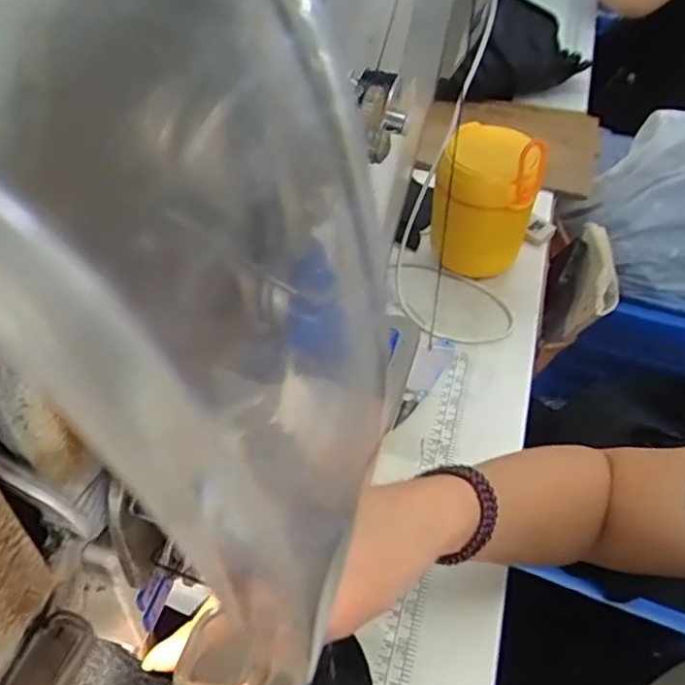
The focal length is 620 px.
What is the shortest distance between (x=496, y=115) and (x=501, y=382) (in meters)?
0.420

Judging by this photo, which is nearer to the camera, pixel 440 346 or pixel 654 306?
pixel 440 346

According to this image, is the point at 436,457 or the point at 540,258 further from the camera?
the point at 540,258

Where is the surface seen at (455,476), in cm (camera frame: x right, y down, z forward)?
(5.5, 6.6, 30.6)

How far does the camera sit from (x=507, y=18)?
29.75 inches

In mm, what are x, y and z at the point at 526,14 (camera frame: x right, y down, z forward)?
(235, -419, 791)

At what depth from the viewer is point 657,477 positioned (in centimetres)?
39.2

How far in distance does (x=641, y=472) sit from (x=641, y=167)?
1.632 feet

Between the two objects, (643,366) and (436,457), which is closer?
(436,457)

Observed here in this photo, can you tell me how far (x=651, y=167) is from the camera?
0.754 metres

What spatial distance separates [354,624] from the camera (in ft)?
0.801

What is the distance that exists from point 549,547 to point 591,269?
1.268 feet

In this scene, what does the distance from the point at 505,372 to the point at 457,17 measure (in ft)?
1.007

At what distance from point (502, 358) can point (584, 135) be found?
0.400 metres

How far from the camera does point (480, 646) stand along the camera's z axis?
40.6 cm

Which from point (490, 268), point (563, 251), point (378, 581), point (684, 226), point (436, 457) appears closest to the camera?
point (378, 581)

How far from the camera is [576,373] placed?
961 millimetres

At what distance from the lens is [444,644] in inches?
15.97

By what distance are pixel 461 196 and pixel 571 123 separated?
361 mm

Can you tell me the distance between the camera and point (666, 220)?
80.6 centimetres

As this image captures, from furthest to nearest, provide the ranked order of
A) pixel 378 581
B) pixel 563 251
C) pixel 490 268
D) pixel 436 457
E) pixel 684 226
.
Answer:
pixel 684 226
pixel 563 251
pixel 490 268
pixel 436 457
pixel 378 581

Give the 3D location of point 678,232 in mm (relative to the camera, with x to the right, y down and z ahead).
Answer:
(446, -146, 827)

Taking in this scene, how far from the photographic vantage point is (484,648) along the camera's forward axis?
406 mm
